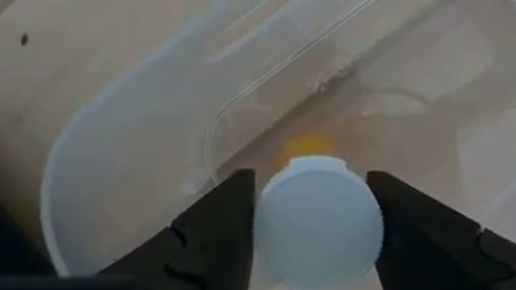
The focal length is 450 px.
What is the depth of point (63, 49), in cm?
16.1
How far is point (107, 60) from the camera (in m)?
0.161
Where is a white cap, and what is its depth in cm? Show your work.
Location: (319, 217)
Opposite edges: (318, 156), (318, 289)
Size in pixels = 289 - 156 = 133 px
Real size ≈ 2.7 cm
Depth = focal length · real size / size in pixels = 450 · 2.7 / 133 = 9.1 cm
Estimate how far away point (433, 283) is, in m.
0.070
